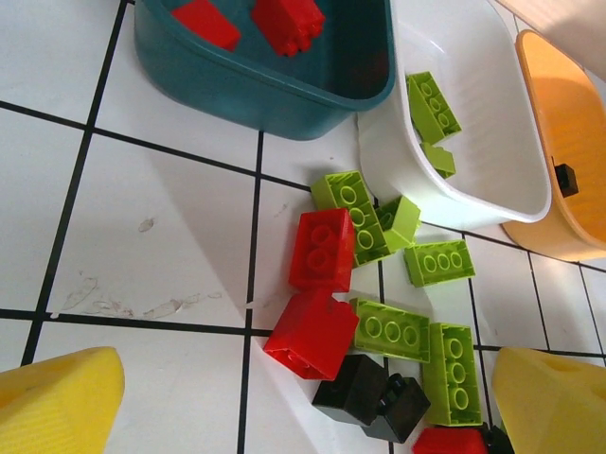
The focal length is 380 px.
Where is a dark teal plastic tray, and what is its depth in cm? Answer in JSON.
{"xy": [297, 96], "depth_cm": 20.6}
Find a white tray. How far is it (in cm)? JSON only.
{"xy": [457, 40], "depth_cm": 39.1}
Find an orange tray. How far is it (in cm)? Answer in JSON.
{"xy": [564, 98], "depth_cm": 46.2}
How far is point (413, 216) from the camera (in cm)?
26.2
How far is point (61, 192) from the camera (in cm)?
18.5
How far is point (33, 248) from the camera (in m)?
0.172
